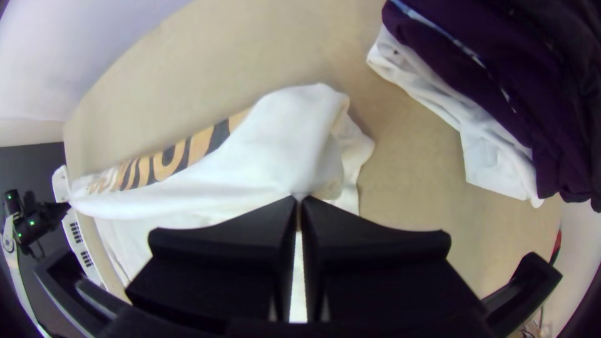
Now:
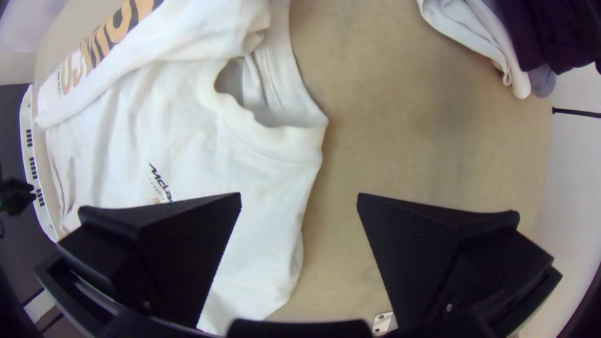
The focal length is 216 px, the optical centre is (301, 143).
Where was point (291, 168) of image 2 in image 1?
hidden
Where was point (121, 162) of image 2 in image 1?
hidden
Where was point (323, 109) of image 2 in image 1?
hidden
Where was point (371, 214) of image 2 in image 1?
on the gripper
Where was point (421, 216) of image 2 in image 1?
on the gripper
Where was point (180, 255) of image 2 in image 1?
on the gripper
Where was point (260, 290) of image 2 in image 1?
out of view
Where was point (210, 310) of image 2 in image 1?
out of view
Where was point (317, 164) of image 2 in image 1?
hidden
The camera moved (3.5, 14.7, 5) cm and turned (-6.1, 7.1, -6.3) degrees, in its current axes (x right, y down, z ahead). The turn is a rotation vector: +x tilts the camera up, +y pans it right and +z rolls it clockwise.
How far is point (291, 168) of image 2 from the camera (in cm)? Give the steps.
Same point in image 1: hidden, so can't triangulate
Estimated depth ≈ 18.5 cm
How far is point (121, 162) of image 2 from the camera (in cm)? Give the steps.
Same point in image 1: hidden, so can't triangulate
Estimated depth ≈ 20.3 cm
